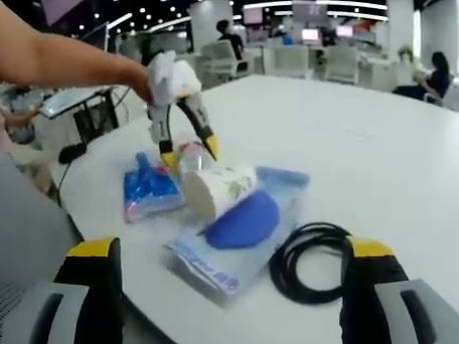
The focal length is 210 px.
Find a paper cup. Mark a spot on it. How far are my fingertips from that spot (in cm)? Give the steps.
Where the fingertips would meet: pixel (246, 235), depth ≈ 12.8 cm
Paper cup: pixel (214, 189), depth ≈ 23.9 cm
Forward = object depth − fingertip depth = 23.9 − 12.8 = 11.1 cm
Right of the fingertips ≈ -2.7 cm
Down from the fingertips ≈ -0.8 cm
Distance = √(forward² + right² + down²) = √(11.1² + (-2.7)² + (-0.8)²) = 11.5 cm
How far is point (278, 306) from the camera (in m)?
0.170
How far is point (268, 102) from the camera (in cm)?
75.7
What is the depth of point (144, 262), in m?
0.228
